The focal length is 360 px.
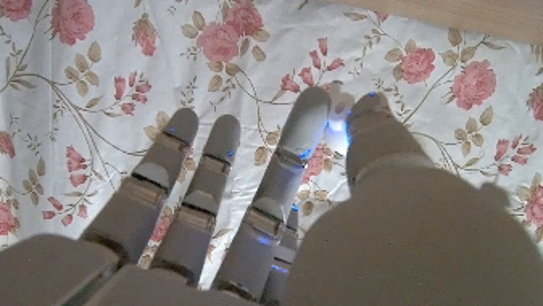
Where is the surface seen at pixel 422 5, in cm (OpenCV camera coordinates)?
(18.7, -16.5, 48.1)

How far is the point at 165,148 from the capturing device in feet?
0.491

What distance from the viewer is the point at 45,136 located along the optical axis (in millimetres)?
536

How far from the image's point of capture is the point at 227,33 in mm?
547

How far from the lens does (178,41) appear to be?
21.43 inches

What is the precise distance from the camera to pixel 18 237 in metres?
0.571

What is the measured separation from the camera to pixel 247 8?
542 mm

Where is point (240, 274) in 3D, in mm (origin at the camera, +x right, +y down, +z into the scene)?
(-10, 38, 116)

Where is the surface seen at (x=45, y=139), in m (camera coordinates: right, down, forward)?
(-0.341, -0.017, 0.536)

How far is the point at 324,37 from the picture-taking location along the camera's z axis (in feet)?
1.790

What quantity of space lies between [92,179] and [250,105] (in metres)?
0.269

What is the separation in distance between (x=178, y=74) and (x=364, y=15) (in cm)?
28.1

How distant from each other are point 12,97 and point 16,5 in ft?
0.392

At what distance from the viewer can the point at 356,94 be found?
556 mm

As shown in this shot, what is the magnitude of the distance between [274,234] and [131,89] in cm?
47.8

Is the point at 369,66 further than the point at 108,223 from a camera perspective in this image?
Yes

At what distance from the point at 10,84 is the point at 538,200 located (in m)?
0.825

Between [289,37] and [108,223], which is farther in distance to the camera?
[289,37]

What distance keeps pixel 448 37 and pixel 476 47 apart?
43 millimetres

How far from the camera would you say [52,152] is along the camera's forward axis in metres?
0.536

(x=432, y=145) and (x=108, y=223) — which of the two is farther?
(x=432, y=145)
